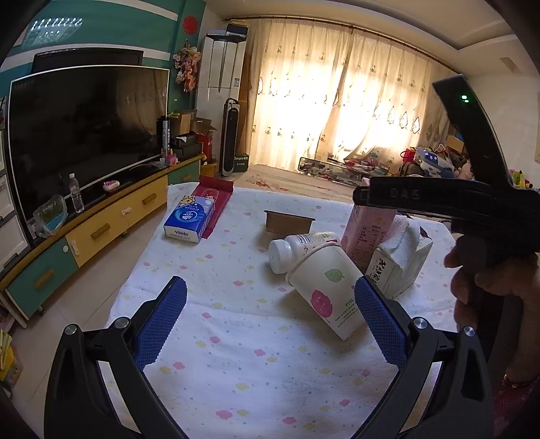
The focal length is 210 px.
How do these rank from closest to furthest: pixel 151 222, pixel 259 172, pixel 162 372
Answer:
pixel 162 372 < pixel 151 222 < pixel 259 172

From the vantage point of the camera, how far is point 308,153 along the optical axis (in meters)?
2.60

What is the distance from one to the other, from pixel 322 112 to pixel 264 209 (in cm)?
249.5

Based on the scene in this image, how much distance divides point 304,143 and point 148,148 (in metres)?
1.88

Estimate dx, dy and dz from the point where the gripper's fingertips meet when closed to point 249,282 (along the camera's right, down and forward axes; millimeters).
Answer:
(-20, 31, 94)

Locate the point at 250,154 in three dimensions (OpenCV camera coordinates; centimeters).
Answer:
(-23.6, -93.0, 273.0)

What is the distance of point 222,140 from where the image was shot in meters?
2.16

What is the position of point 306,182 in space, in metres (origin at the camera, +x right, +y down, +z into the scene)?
(0.407, -0.428, 2.149)

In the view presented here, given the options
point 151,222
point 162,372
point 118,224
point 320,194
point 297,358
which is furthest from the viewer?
point 320,194

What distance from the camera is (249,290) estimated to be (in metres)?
0.21

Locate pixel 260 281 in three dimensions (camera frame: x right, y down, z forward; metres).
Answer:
(-0.009, 0.066, 0.228)

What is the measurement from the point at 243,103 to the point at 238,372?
2.74 meters

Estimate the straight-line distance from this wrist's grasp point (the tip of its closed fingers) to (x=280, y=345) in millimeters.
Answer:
83

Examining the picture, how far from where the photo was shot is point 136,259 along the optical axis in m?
1.12

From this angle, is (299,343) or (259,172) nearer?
(299,343)

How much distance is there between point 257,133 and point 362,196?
106.30 inches

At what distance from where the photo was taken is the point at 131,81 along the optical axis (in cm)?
103.6

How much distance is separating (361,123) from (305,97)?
2.568ft

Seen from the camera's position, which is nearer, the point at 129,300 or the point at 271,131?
the point at 129,300

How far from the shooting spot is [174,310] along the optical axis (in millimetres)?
90

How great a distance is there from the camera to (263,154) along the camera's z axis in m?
2.71

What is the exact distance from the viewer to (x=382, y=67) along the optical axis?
5.769ft

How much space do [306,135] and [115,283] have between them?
256.6 cm

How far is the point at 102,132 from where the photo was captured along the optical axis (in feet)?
3.27

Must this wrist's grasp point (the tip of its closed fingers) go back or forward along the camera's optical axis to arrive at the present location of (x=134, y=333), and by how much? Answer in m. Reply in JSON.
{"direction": "back", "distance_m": 0.071}

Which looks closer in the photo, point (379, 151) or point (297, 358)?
point (297, 358)

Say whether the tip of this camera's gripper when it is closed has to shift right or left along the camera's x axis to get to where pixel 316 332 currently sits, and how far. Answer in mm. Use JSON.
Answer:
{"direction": "right", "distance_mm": 47}
